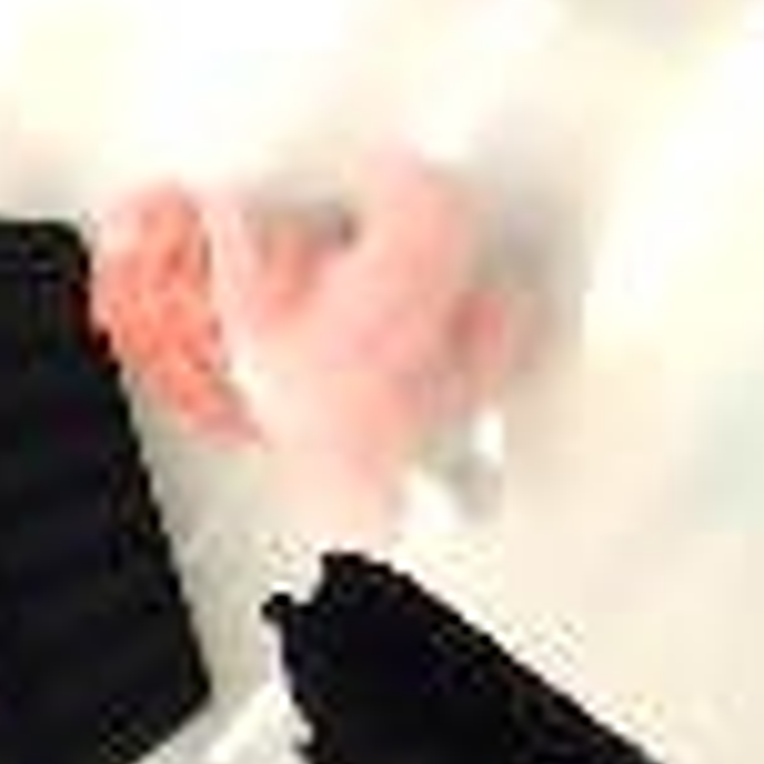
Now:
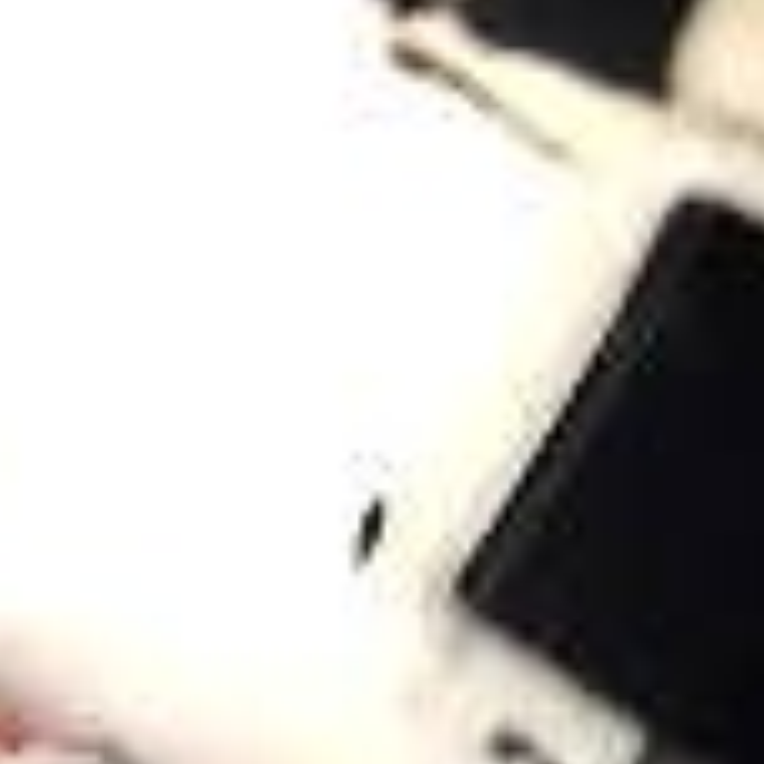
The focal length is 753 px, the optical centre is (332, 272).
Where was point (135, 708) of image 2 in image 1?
[343, 176]
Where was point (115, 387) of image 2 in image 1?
[336, 28]
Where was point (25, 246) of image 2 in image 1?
out of view
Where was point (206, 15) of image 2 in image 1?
out of view
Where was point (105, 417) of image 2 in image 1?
[330, 43]
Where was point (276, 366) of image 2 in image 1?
out of view
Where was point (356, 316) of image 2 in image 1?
out of view
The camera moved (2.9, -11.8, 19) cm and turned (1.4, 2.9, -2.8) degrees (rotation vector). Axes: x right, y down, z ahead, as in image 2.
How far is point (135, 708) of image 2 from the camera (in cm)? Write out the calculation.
Match in image 1: (343, 176)
Lens distortion: too large to triangulate
Depth ≈ 13.2 cm
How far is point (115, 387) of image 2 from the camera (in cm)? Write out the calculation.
Match in image 1: (336, 28)
Lens distortion: small
Without the rotation = (336, 28) rotated by (-1.4, -2.9, 2.8) degrees = (309, 48)
Disparity in y = 48 − 387 = -339 px
Pixels from centre = 48 − 272 = -224 px
Depth = (focal length × move down − pixels from centre × move ahead) ÷ disparity = (753 × (-11.8) − (-224) × 19) ÷ (-339) = (-8885.4 − (-4256)) ÷ (-339) = -4629.4 ÷ (-339) = 13.7 cm
